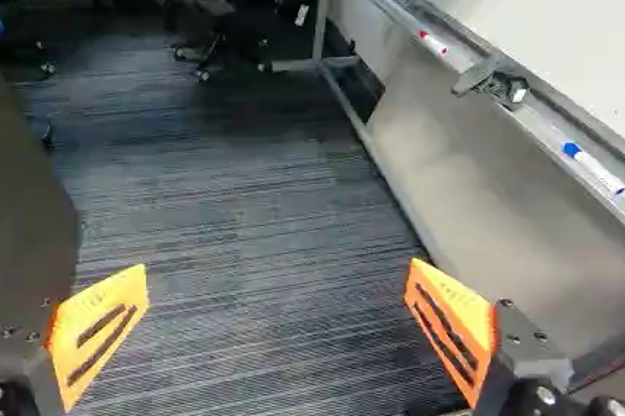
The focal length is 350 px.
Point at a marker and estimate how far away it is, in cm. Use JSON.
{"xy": [605, 178], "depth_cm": 54.2}
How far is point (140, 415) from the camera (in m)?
0.89
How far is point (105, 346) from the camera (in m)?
0.15
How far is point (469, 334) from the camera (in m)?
0.12
